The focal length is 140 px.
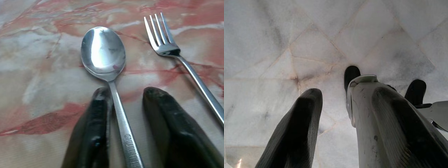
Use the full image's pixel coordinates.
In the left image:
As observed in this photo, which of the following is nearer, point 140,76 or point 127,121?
point 127,121

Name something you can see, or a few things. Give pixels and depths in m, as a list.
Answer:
- steel spoon [104, 52]: 0.124 m
- steel fork [162, 38]: 0.141 m

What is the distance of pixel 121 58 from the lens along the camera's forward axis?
0.410ft

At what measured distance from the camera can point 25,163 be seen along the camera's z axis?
90mm

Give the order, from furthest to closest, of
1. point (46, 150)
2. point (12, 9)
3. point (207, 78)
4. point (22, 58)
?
point (12, 9) → point (22, 58) → point (207, 78) → point (46, 150)

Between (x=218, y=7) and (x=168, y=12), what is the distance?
0.200ft

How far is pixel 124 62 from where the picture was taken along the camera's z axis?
12.5cm

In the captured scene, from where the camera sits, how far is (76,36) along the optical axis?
6.72 inches

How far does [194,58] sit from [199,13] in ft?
0.275

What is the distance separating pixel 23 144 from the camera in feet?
0.321

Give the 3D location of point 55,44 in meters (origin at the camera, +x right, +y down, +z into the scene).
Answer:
(-0.066, -0.046, 0.165)

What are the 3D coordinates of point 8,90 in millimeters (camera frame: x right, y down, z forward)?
(-95, 6, 130)

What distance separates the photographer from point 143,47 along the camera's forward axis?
145mm

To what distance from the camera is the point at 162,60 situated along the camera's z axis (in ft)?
0.430

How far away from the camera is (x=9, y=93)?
127mm

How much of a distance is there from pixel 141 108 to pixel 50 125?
0.067 m

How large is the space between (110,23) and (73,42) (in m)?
0.054

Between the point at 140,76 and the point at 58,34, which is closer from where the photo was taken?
the point at 140,76
